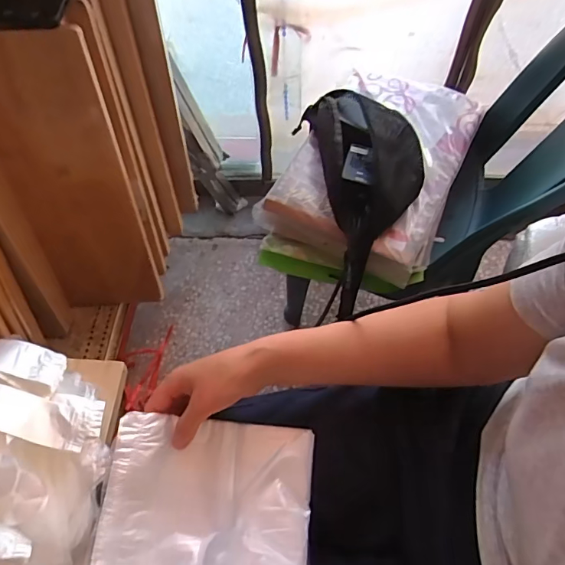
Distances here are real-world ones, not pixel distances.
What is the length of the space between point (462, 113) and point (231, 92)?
2.797ft

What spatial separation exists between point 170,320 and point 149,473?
62.6cm

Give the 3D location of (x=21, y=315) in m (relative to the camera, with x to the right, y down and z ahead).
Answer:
(-0.412, 0.052, 0.718)

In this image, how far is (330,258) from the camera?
0.689 metres

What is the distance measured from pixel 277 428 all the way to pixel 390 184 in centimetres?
37.5

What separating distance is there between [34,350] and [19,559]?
0.209 metres

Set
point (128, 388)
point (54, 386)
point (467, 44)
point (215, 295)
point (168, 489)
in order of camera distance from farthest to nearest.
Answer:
point (215, 295) > point (128, 388) > point (467, 44) > point (54, 386) > point (168, 489)

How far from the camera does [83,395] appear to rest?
1.761ft

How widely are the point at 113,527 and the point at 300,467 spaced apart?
0.592ft

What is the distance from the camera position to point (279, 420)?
1.620ft

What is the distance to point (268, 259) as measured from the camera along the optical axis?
72.6cm

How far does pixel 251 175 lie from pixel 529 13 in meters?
0.640

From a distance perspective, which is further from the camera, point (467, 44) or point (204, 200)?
point (204, 200)

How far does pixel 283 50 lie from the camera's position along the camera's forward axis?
2.649ft

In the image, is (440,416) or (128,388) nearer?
(440,416)

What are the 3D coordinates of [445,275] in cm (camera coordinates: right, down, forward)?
(23.8, -1.1, 66.7)

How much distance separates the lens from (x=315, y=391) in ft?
1.634

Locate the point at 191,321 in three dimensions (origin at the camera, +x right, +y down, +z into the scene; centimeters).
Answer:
(-20.7, 8.8, 104.3)

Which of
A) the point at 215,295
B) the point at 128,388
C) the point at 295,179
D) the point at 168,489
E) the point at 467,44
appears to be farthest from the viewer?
the point at 215,295

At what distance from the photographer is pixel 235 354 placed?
1.466 feet

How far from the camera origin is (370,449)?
47.7 cm

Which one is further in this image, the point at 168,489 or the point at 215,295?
the point at 215,295

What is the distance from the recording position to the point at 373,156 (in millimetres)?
645
